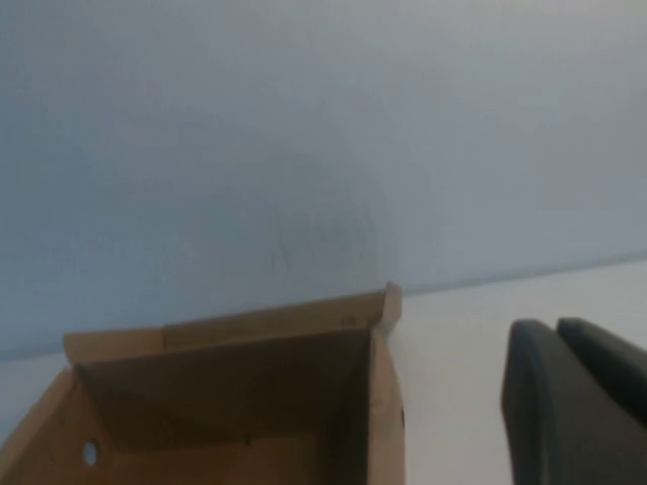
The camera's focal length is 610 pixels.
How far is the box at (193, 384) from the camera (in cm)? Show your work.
Actual span: about 33.9 cm
Opposite edges: (52, 384), (397, 384)
Span in the image = 397 - 52 = 345 px
Depth = focal length * actual span / span in the image = 610 * 33.9 / 345 = 59.9 cm
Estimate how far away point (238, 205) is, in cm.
76.7
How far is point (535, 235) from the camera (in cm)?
77.7
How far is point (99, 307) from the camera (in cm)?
86.5
